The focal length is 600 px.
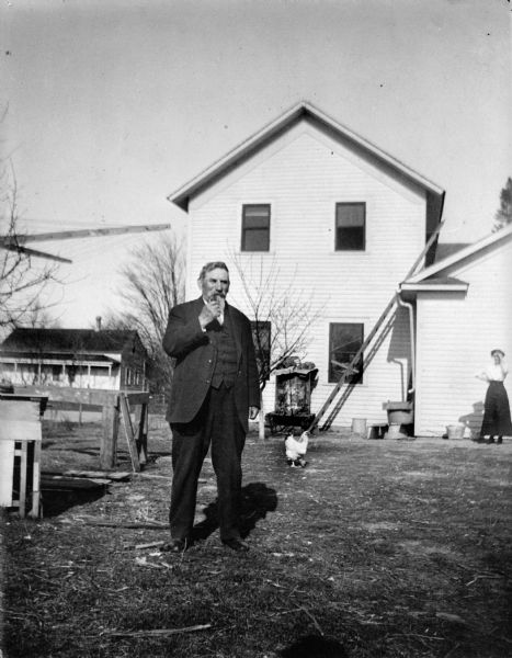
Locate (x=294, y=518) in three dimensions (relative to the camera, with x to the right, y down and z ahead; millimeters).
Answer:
(336, 1658, 5227)

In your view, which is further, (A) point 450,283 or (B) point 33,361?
(B) point 33,361

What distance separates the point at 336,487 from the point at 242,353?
9.92 ft

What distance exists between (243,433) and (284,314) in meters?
11.5

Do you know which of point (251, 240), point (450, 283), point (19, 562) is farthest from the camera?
point (251, 240)

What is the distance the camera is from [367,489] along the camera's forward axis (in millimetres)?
6656

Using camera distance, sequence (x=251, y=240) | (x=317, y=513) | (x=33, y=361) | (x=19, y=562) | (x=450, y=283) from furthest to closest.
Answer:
(x=33, y=361) → (x=251, y=240) → (x=450, y=283) → (x=317, y=513) → (x=19, y=562)

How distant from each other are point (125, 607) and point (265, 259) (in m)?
13.5

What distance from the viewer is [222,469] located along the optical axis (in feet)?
13.9

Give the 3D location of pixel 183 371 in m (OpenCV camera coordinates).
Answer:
(-0.51, 0.30, 4.24)

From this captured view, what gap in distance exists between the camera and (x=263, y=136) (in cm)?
1622

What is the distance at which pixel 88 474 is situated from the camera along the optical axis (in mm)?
6719

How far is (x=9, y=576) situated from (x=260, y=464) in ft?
17.6

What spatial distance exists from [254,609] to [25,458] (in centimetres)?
250

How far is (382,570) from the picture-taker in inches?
150

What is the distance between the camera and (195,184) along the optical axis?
1647 centimetres

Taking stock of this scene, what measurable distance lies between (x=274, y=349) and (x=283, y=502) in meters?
9.53

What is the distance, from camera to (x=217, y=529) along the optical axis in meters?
4.77

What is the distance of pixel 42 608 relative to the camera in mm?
3021

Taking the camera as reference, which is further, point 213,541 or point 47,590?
point 213,541

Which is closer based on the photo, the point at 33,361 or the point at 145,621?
the point at 145,621

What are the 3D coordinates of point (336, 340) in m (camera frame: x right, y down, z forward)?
(2.10, 0.30, 15.66)

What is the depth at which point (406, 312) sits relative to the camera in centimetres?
1516
